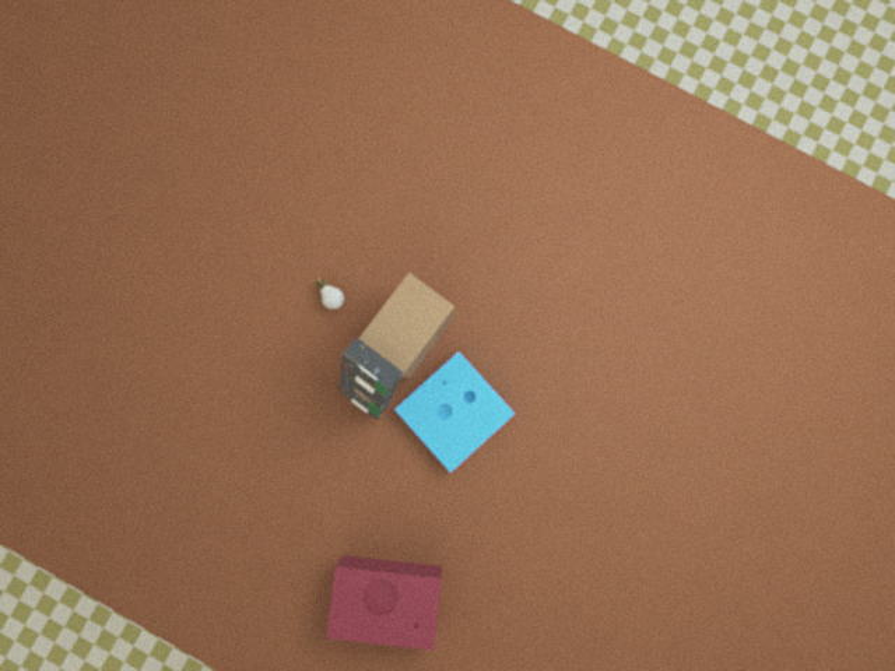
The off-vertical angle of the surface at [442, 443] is 90°.
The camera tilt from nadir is 5°.
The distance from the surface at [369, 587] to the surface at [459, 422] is 7.8in.
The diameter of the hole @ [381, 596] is 1.4in.
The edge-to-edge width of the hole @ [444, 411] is 0.7in.
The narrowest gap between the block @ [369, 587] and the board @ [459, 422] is 4.2in.
